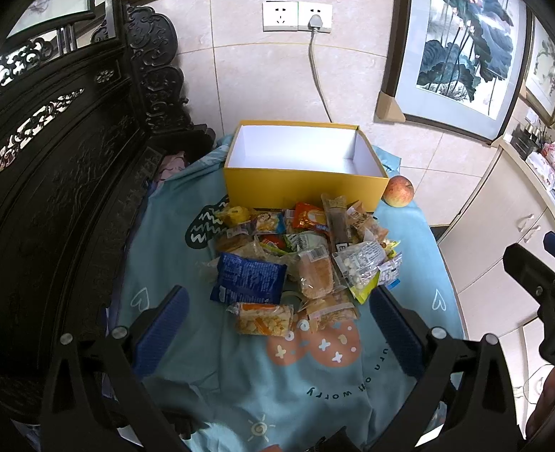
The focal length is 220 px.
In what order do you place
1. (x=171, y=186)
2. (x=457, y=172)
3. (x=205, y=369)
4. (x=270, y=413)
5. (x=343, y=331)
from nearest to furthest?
1. (x=270, y=413)
2. (x=205, y=369)
3. (x=343, y=331)
4. (x=171, y=186)
5. (x=457, y=172)

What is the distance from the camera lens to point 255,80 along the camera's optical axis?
0.500m

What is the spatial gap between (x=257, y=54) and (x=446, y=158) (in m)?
0.826

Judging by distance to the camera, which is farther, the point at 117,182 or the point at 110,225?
the point at 117,182

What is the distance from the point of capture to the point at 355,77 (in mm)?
491

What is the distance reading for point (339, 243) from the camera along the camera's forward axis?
377 millimetres

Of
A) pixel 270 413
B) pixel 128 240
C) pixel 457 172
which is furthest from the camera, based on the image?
pixel 457 172

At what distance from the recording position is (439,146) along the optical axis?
0.657 metres

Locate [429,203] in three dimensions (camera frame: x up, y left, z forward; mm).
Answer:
(111, -773, 926)

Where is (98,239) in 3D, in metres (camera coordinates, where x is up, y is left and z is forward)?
(-0.027, 0.337, 0.312)

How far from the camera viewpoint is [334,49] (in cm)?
42.7

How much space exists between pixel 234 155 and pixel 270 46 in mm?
311

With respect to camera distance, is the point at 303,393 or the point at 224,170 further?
the point at 224,170

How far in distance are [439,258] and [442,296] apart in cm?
9.5

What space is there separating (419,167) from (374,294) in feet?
2.886

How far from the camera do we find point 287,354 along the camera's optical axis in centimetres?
30.5

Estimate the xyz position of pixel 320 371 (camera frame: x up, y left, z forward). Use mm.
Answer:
(-227, -67, 285)

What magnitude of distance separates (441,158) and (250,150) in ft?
2.536

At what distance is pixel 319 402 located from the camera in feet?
0.795

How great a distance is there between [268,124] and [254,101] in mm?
94

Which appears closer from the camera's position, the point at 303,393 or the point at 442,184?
the point at 303,393

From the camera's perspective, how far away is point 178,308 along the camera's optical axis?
9.3 cm

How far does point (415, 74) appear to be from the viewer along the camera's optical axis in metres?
0.426
